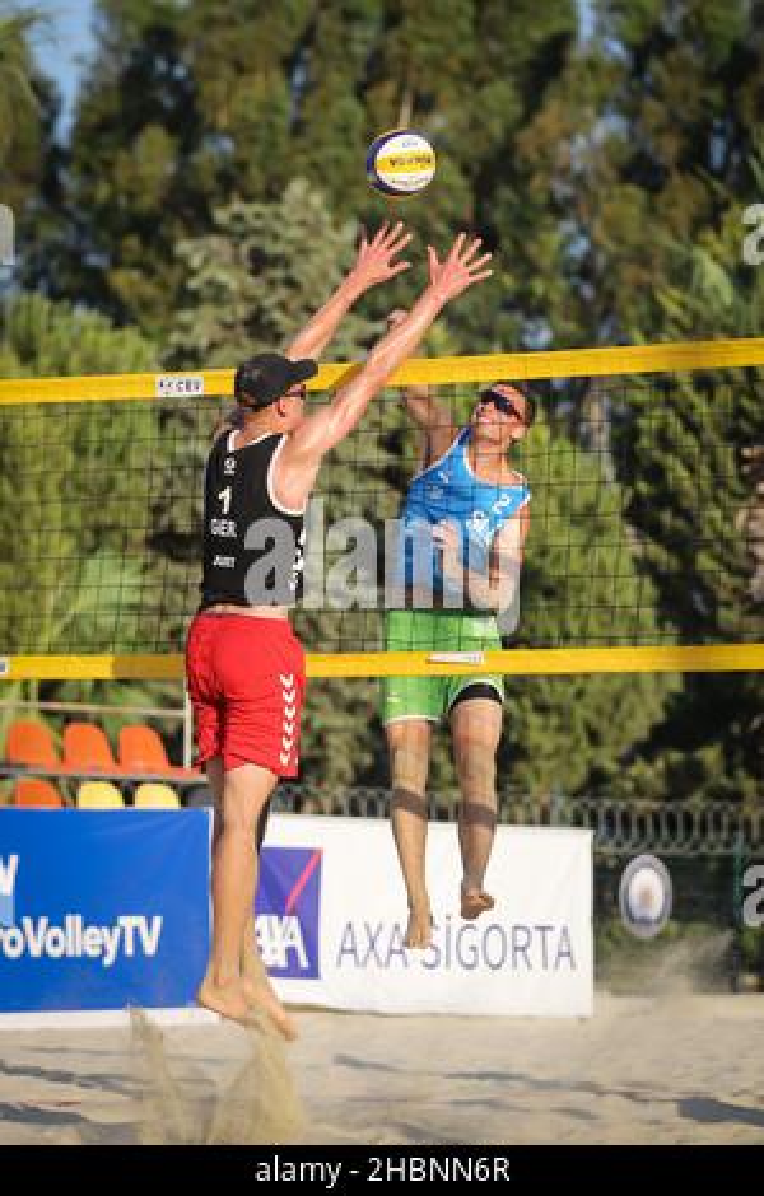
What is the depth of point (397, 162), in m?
9.195
